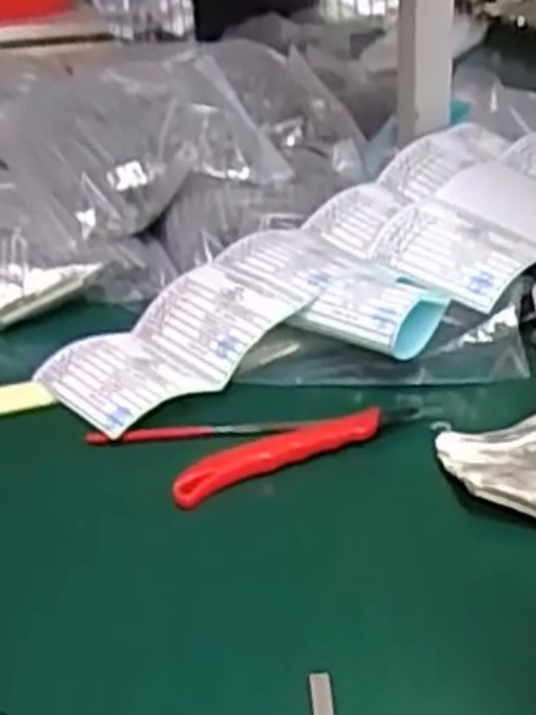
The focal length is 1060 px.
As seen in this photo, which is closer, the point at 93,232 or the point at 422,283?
the point at 422,283

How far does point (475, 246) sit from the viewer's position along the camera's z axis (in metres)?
0.666

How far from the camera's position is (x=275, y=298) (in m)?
0.643

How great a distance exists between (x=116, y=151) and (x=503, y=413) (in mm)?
356

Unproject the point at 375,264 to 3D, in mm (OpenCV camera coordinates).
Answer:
(70, -59, 687)

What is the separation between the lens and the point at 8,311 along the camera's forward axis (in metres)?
0.727

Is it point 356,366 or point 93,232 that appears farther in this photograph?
point 93,232

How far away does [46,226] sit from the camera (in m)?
0.768

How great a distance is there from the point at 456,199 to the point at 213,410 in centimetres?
23.8

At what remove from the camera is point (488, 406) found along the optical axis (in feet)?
2.055

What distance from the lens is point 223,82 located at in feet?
3.034

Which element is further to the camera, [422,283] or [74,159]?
[74,159]

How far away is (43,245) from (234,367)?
20.0 centimetres

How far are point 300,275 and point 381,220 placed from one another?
9.2 cm

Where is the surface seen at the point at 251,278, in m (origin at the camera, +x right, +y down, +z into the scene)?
(-0.009, -0.049, 0.680)

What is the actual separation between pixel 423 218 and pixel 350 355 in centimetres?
12.0

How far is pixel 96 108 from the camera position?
0.834 m

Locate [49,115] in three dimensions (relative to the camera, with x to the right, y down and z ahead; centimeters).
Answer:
(-16.6, -18.5, 86.6)

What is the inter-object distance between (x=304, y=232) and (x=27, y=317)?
196 mm

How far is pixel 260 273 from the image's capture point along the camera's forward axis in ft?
2.229

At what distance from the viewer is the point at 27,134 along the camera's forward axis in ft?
2.805
